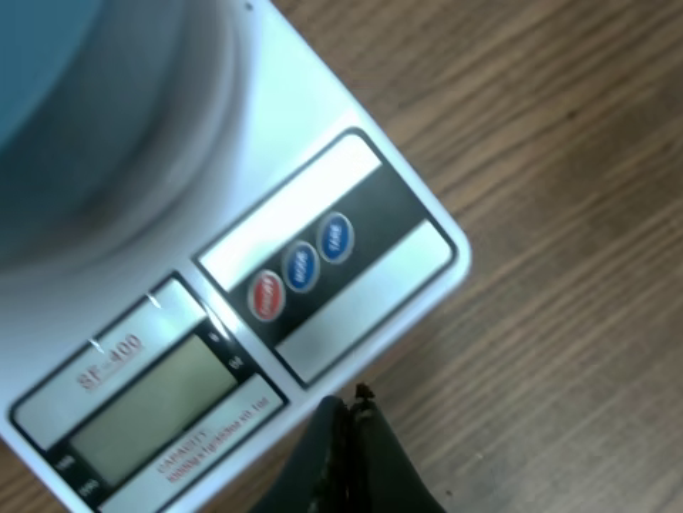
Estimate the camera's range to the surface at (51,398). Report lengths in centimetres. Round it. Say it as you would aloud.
Fourteen centimetres
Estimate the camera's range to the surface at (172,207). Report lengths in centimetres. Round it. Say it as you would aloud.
Fifteen centimetres
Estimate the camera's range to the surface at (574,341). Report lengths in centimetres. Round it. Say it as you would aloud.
Sixteen centimetres
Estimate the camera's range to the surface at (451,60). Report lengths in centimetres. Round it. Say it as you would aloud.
Seventeen centimetres
